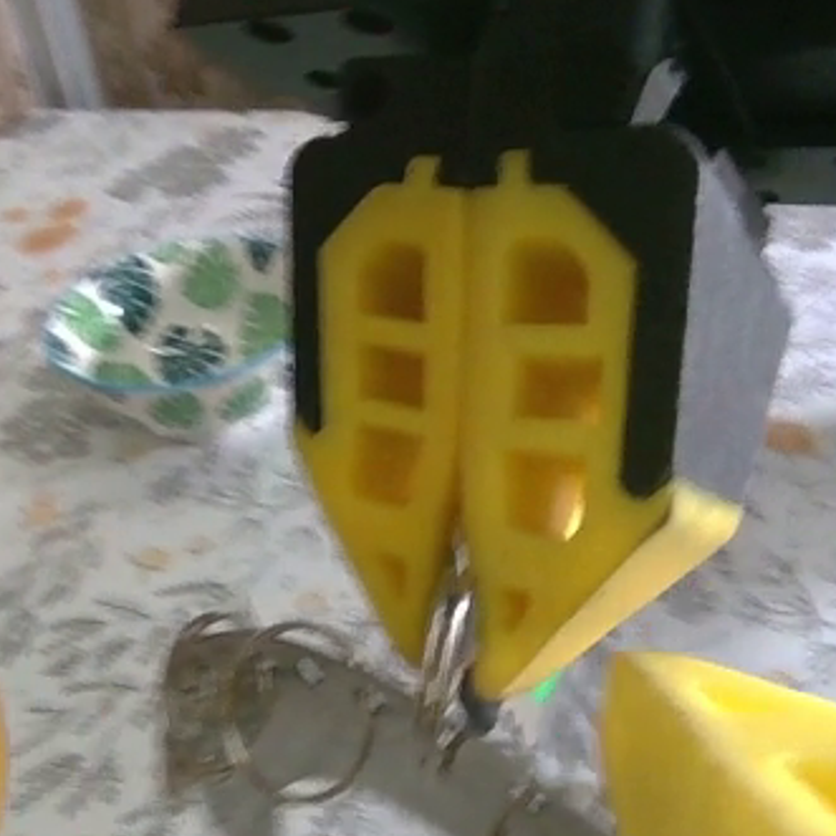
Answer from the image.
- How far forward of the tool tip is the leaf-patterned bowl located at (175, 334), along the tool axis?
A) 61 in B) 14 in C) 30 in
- B)
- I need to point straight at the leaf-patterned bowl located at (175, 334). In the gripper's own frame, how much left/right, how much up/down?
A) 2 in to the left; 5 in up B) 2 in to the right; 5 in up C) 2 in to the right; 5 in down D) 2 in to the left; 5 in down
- D)
